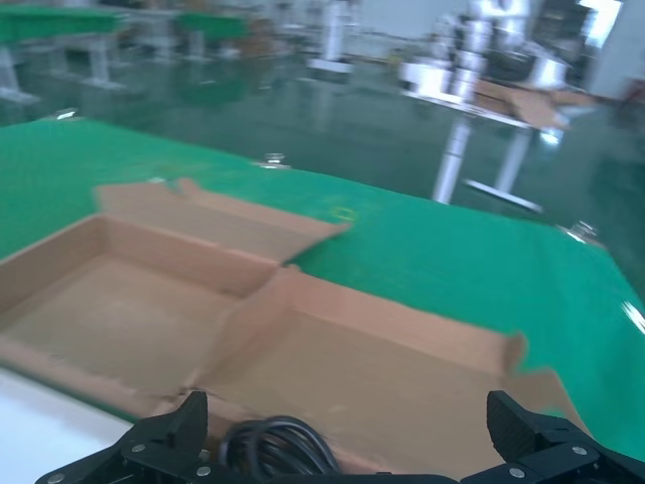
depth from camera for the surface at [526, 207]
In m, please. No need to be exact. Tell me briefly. Depth: 2.1 m.
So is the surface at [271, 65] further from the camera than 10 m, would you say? no
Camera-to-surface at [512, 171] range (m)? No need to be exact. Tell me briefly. The surface at [512, 171] sits about 2.0 m away.
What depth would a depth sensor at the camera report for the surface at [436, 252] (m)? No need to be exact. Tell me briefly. Approximately 0.6 m.
